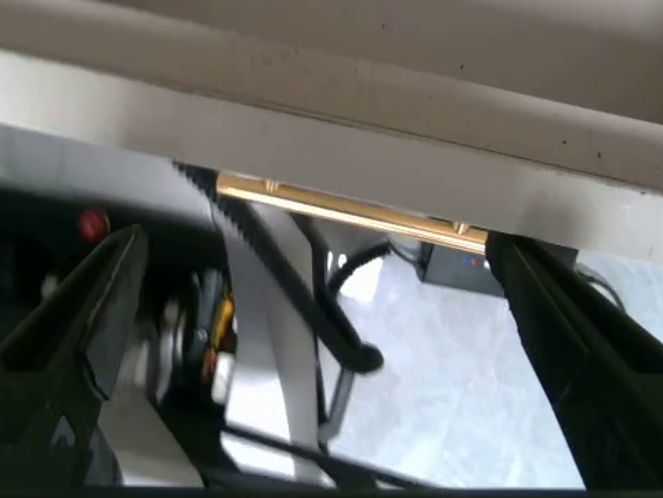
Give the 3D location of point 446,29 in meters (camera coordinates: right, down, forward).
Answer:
(0.065, -0.126, 0.265)

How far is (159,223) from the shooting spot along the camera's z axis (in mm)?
468

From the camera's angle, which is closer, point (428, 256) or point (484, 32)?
point (484, 32)

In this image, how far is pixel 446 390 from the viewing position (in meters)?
0.880

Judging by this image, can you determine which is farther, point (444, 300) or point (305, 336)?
point (444, 300)

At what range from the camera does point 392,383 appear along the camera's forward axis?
2.880ft

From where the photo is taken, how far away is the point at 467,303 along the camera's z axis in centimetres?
77.8

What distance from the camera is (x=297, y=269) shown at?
1.598 ft

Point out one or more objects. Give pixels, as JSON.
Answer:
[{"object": "gold handle", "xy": [351, 209]}]

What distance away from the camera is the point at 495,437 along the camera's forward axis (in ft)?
3.061

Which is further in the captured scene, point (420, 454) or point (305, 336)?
point (420, 454)

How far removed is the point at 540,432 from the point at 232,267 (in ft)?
2.498

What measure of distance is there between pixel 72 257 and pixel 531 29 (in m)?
0.474

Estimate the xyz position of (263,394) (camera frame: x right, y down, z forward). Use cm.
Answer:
(-8.5, 18.0, 55.0)

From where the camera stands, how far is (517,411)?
897 millimetres

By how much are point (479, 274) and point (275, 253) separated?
36.2 cm

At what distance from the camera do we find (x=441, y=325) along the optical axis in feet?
2.638

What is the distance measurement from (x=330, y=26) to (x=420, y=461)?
955 millimetres
